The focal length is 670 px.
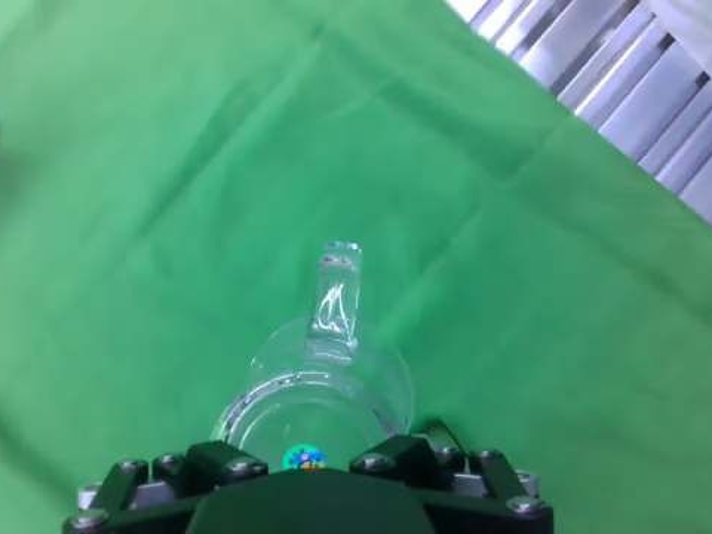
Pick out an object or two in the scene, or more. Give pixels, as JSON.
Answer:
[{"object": "cup", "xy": [319, 378]}]

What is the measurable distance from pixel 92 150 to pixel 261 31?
0.114 meters

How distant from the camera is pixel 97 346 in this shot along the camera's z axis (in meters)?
0.358

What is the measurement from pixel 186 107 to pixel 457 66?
151 mm

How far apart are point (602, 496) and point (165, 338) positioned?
241 millimetres

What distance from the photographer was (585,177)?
1.195 feet

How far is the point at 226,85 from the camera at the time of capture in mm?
366

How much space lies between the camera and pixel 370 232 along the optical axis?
0.361 m

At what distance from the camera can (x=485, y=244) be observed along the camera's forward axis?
36.0 centimetres

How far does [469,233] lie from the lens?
0.361 m

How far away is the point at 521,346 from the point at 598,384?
0.043 metres

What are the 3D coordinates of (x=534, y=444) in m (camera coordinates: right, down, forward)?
(0.092, 0.091, 0.353)

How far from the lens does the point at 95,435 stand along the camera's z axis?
1.163ft

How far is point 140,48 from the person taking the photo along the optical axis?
36.7 centimetres

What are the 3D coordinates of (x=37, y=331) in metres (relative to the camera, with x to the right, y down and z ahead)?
(-0.173, 0.035, 0.358)
